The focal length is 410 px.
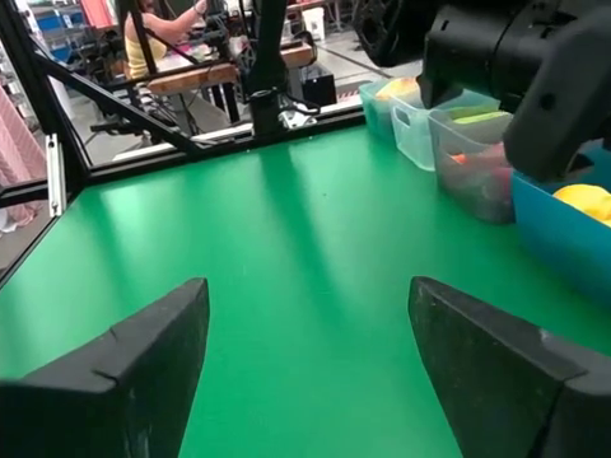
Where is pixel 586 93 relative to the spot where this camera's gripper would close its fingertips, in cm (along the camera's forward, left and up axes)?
(4.7, -10.0, 6.7)

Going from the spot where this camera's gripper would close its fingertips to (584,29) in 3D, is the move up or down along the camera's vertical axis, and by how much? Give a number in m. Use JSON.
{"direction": "up", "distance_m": 0.088}

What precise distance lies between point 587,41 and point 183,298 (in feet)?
0.534

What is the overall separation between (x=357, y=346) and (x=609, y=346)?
15.7cm

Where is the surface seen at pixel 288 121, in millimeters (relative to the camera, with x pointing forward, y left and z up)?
(780, 34, 204)

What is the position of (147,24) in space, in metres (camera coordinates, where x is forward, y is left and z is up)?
(2.146, 0.857, 1.106)

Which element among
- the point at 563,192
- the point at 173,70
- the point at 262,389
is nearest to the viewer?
the point at 262,389

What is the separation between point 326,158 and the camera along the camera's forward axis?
0.652 meters

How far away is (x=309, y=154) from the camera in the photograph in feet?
2.219

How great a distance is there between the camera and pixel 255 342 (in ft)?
1.066

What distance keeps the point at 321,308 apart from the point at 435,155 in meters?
0.245

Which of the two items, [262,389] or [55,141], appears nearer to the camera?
[262,389]

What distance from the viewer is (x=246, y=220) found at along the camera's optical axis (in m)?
0.512

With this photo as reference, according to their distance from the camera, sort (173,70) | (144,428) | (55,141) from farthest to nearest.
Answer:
(173,70)
(55,141)
(144,428)

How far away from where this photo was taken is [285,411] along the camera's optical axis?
266 millimetres

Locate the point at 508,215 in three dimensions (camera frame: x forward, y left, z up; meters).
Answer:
(0.408, -0.191, 0.013)

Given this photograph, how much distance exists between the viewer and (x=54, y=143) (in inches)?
27.25

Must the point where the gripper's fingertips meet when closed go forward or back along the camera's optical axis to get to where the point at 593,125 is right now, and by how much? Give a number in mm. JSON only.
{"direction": "forward", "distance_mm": 50}

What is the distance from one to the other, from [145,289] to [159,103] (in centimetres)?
211.4

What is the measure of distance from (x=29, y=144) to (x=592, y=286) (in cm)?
432.8

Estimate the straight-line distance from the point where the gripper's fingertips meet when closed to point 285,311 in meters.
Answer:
0.249

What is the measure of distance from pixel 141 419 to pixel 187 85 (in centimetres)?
230.0

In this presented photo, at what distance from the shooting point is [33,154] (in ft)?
11.734

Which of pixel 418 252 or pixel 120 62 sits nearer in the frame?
pixel 418 252

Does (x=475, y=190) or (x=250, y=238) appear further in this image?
(x=250, y=238)

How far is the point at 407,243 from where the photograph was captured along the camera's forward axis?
0.413 metres

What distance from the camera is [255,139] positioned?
75.6cm
